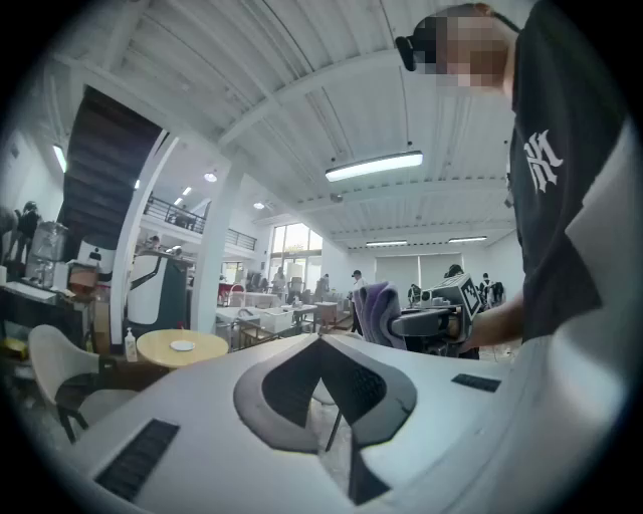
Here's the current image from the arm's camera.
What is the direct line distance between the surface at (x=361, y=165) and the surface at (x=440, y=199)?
1928mm

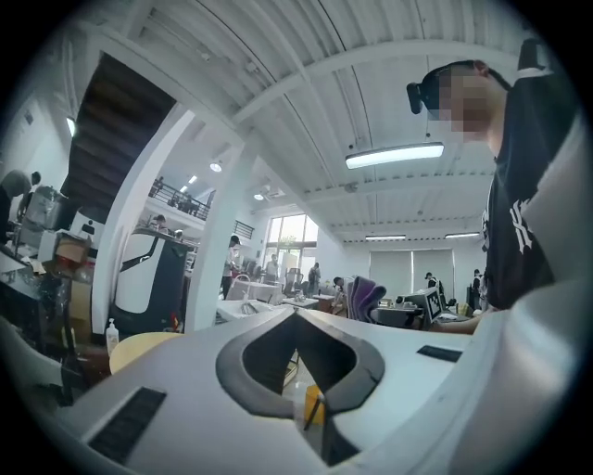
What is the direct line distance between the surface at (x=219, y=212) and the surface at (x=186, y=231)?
5448mm

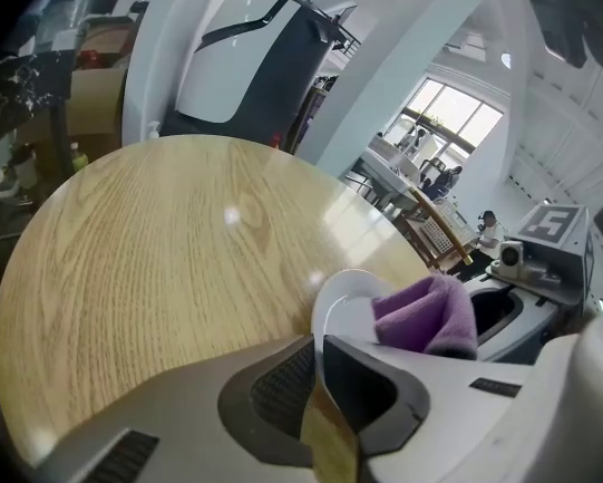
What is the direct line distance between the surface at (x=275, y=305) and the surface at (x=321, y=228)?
126mm

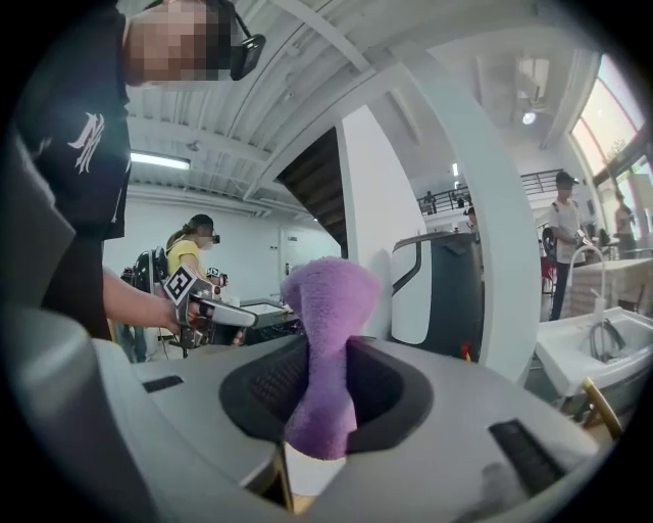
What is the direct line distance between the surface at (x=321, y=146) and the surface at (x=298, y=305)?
2070mm

